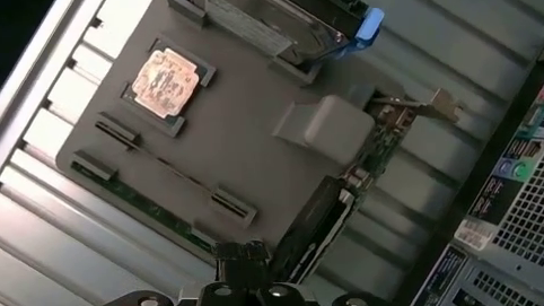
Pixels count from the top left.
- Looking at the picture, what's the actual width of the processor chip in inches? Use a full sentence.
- The true width of the processor chip is 1.7 in.
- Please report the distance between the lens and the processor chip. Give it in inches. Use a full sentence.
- The camera is separated from the processor chip by 13.8 in.
